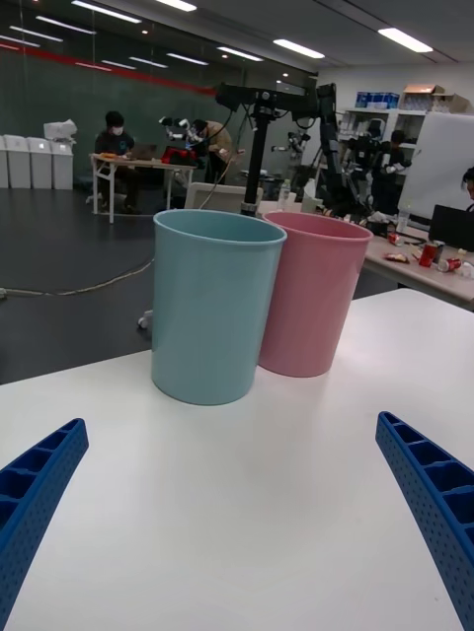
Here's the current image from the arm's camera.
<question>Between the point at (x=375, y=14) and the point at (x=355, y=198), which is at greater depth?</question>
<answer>the point at (x=375, y=14)</answer>
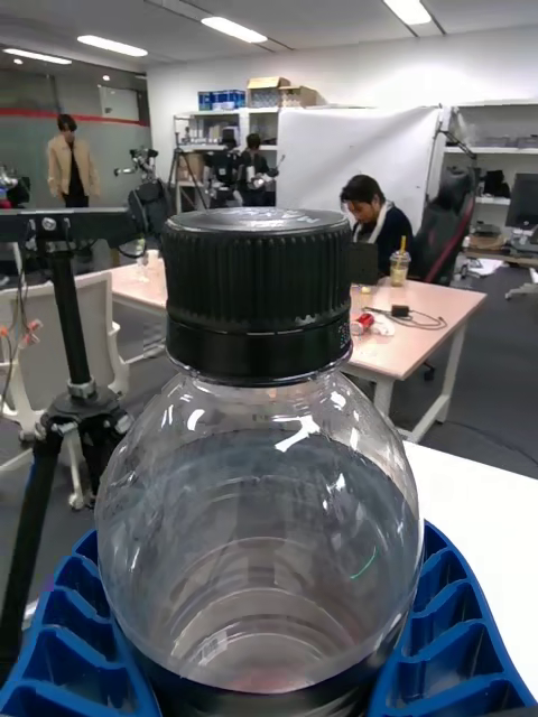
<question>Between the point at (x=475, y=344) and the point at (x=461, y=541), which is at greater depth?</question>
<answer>the point at (x=475, y=344)</answer>
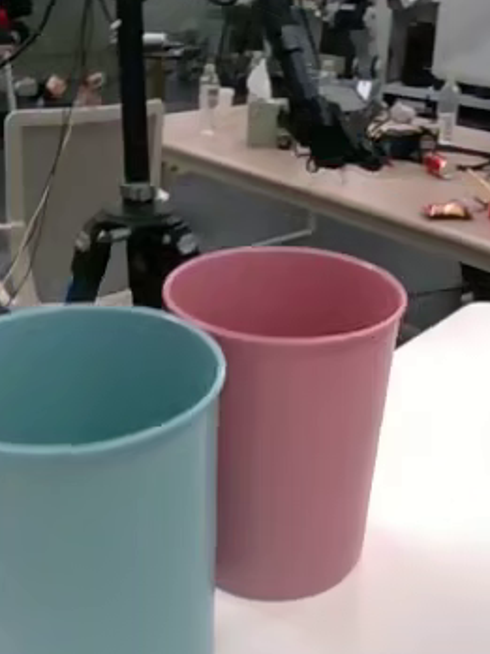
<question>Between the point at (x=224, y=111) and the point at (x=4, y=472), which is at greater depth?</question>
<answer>the point at (x=224, y=111)</answer>
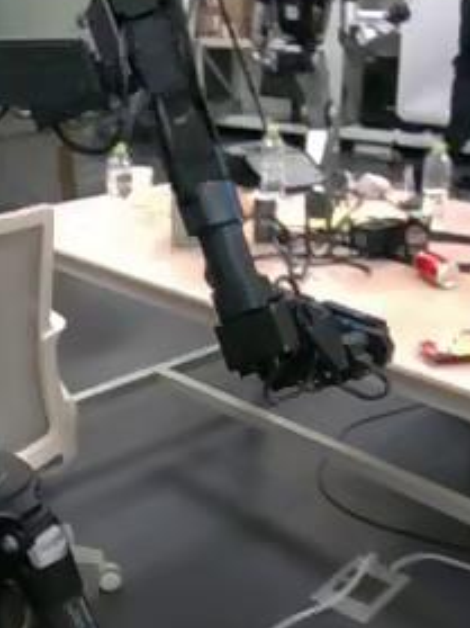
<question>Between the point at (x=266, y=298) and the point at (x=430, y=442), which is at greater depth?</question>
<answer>the point at (x=430, y=442)</answer>
